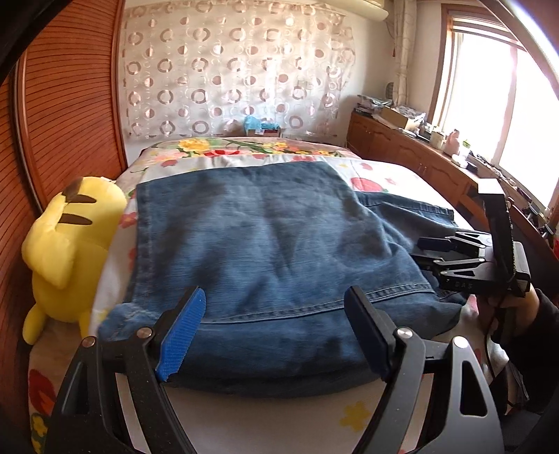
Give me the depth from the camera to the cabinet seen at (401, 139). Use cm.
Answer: 137.4 centimeters
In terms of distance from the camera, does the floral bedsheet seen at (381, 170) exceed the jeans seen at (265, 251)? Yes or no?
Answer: yes
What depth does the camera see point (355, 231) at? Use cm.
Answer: 21.0 centimeters
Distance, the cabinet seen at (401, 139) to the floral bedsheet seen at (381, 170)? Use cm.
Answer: 133.4 centimeters
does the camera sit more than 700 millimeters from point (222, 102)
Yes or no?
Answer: yes
